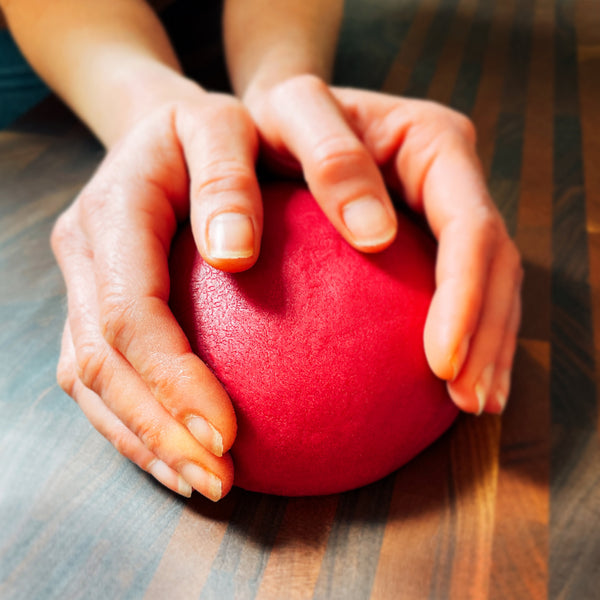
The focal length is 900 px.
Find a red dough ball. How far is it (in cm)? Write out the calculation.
Position in the image: (318, 348)
Endpoints: (264, 186), (372, 480)
Size in the image = sqrt((372 - 264)**2 + (480 - 186)**2) = 313 px
Actual size ~ 12.5 cm
Depth = focal length * actual size / size in the image = 900 * 12.5 / 313 = 35.9 cm
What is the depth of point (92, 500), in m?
0.382
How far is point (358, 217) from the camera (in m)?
0.366
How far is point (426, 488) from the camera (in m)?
0.378
